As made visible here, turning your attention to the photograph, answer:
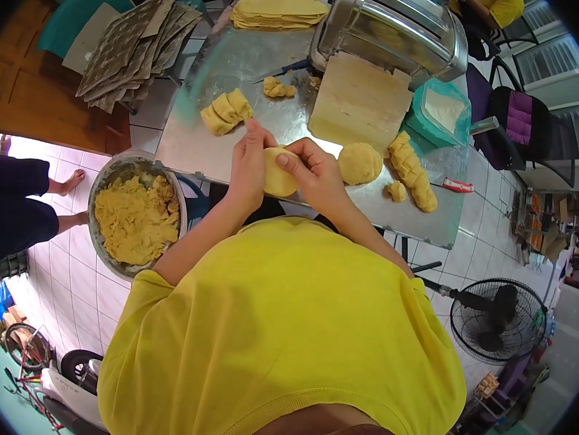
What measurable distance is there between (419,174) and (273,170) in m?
0.298

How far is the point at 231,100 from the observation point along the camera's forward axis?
0.334 meters

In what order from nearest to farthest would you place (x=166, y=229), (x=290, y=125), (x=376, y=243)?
(x=376, y=243), (x=290, y=125), (x=166, y=229)

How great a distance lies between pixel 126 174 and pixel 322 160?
69.4cm

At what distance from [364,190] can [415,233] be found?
15.8 cm

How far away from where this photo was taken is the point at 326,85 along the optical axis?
34.0 centimetres

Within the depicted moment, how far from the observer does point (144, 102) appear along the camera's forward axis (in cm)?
89.9

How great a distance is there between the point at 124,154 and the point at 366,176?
0.690 m

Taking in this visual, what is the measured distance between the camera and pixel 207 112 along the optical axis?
0.342 m

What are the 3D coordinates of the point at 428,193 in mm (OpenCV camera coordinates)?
(286, -51, 392)

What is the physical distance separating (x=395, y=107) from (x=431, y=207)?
218 millimetres

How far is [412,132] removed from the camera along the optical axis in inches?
16.31

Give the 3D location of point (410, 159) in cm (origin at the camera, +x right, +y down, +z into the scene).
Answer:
(23.6, -11.2, 37.6)

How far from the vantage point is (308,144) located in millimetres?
263

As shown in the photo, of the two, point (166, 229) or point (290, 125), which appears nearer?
point (290, 125)

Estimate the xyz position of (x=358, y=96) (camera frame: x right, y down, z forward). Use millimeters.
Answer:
(126, -220, 350)

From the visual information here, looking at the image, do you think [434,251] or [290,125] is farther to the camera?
[434,251]

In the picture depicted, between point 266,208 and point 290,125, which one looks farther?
point 266,208

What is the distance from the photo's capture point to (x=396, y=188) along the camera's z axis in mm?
380

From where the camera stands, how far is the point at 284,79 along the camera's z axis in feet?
1.799

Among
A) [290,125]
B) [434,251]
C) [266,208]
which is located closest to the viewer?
[290,125]

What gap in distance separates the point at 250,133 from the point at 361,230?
18.8 centimetres

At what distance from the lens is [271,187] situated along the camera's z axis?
11.97 inches
